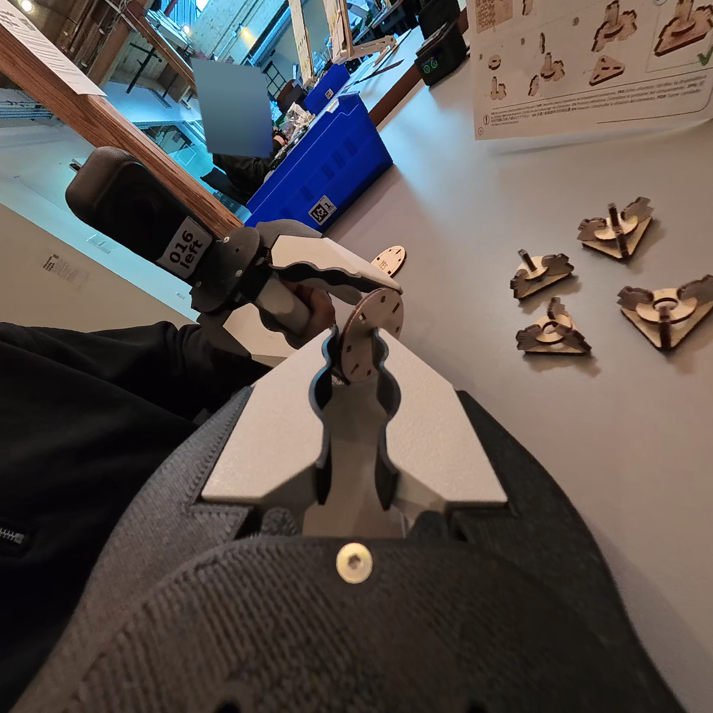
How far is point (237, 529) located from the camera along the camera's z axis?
5.8cm

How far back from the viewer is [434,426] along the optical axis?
3.19 inches

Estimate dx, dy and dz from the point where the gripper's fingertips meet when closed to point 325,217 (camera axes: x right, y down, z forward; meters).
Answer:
(-0.052, -0.221, 0.352)

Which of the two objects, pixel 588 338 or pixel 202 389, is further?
pixel 202 389

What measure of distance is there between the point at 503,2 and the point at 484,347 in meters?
0.255

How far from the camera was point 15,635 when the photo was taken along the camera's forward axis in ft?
0.627

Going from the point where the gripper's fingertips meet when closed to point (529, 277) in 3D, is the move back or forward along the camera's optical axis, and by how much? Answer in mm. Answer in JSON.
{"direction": "forward", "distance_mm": 22}

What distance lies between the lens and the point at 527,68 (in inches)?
8.96

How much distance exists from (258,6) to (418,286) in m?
7.144

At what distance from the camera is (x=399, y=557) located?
0.051 meters

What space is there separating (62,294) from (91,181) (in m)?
4.321

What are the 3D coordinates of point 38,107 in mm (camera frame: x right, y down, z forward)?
(-4007, -3136, 3773)

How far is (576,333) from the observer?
0.137 meters

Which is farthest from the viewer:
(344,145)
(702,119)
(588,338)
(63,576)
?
(344,145)

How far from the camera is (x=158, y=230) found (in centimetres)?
19.0

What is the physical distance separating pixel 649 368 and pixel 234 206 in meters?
3.090

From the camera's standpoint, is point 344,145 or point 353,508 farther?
point 344,145

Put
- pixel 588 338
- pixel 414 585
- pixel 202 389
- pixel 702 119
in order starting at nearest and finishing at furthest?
pixel 414 585 → pixel 588 338 → pixel 702 119 → pixel 202 389

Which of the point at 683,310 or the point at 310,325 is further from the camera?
the point at 310,325

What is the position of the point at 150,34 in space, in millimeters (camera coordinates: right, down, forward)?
(-2934, -4593, 4270)

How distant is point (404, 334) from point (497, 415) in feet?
0.340

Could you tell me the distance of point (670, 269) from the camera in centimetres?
14.1

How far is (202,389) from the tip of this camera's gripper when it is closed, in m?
0.334

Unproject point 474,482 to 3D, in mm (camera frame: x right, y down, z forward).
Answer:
(26, 28, 67)

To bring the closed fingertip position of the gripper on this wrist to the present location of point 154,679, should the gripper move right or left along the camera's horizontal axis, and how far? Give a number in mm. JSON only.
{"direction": "left", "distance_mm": 26}

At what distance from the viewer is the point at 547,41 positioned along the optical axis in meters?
0.208

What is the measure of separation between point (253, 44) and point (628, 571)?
289.70 inches
